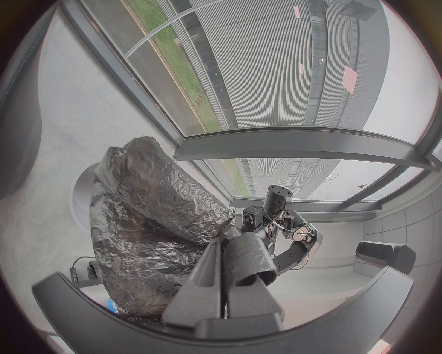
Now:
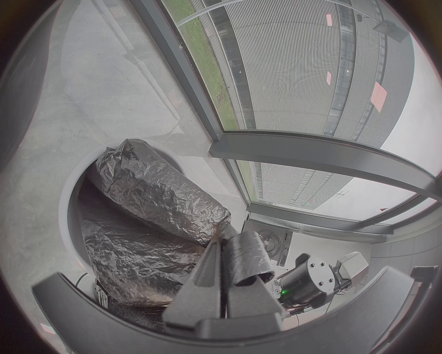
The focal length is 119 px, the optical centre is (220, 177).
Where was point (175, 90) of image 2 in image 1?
[135, 113]
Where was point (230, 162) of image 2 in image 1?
[197, 163]
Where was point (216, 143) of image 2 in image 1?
[179, 148]
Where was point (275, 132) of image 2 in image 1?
[224, 131]
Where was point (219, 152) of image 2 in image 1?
[181, 156]
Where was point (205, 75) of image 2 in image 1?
[157, 95]
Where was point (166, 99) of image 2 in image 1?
[128, 122]
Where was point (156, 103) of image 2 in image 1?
[120, 127]
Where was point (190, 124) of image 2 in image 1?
[152, 137]
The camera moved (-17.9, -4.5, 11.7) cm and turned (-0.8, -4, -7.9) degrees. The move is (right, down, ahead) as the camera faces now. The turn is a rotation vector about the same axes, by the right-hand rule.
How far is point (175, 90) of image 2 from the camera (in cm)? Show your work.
In image 1: (135, 113)
Lens distortion: too large to triangulate
Depth by eye ≈ 40.0 cm
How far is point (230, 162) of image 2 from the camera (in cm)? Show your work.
In image 1: (197, 163)
Lens distortion: small
Without the rotation = (197, 163) rotated by (0.8, 4, 7.9) degrees = (208, 159)
Shift in x = 208 - 230 = -22 px
Pixels from centre = 208 - 220 = -12 px
Depth = (focal length · move right - pixels from centre · move ahead) / shift = (119 · (-17.9) - (-12) · 11.7) / (-22) = (-2130.1 - (-140.4)) / (-22) = -1989.7 / (-22) = 90.4 cm
